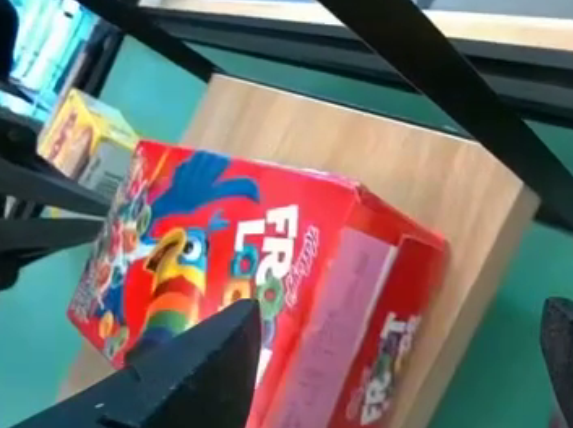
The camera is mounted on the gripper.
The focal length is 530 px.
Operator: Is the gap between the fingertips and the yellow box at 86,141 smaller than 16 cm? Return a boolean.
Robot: false
